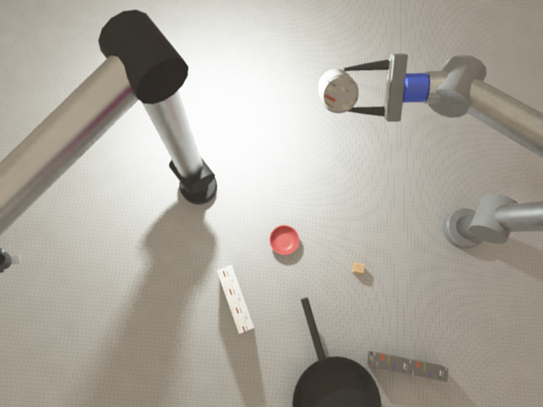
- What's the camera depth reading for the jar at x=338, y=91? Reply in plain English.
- Roughly 32.6 inches from the viewpoint.
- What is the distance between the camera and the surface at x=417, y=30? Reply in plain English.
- Close to 53.4 inches.
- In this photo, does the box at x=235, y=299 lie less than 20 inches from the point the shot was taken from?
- Nope.
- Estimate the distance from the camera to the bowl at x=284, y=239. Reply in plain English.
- It's 44.9 inches away.
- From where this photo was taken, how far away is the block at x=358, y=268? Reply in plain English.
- Around 43.8 inches.
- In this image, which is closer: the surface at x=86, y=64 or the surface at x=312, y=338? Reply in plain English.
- Pretty sure it's the surface at x=312, y=338.
